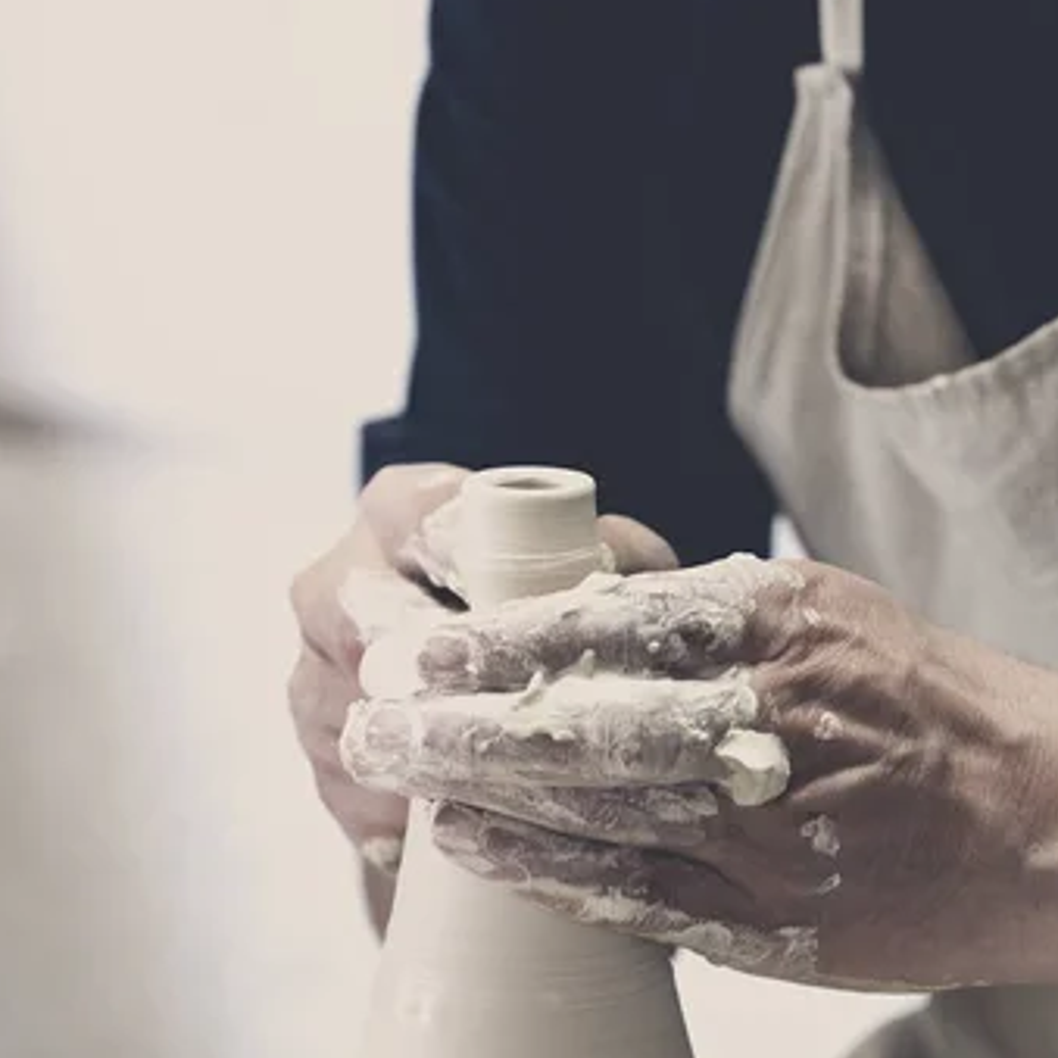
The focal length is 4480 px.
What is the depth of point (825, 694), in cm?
109.7
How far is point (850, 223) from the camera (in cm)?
142.3
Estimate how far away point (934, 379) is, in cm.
140.0
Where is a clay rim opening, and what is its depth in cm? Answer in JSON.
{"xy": [535, 482], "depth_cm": 110.6}
